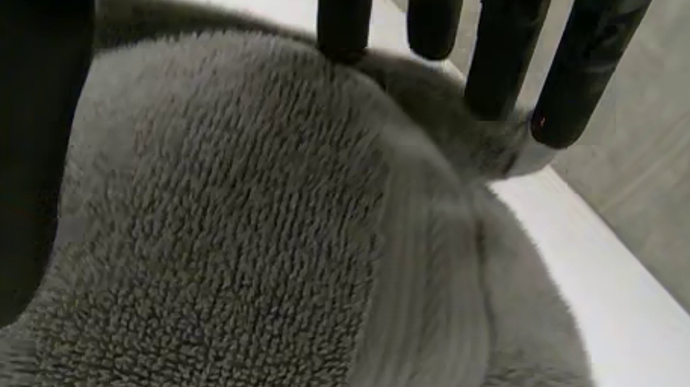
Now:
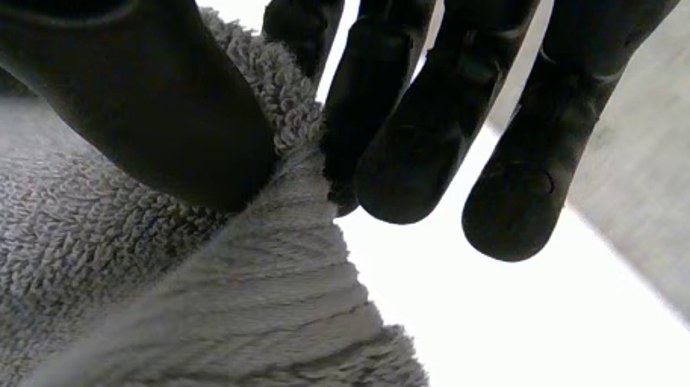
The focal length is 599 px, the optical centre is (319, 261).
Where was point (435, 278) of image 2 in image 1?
out of view
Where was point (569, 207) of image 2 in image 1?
out of view
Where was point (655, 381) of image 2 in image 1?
out of view
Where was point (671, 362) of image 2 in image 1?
out of view
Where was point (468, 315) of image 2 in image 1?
out of view
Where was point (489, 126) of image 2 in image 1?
[685, 308]
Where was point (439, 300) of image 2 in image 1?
out of view
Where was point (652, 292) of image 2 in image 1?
out of view
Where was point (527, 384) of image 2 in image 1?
out of view
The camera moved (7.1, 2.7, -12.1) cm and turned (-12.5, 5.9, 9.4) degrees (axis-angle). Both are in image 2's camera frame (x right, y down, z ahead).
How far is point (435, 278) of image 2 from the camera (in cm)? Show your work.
Match in image 1: out of view, so can't triangulate
Depth by eye ≈ 51.0 cm
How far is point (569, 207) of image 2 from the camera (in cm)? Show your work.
Match in image 1: out of view, so can't triangulate
Depth by eye ≈ 63.5 cm
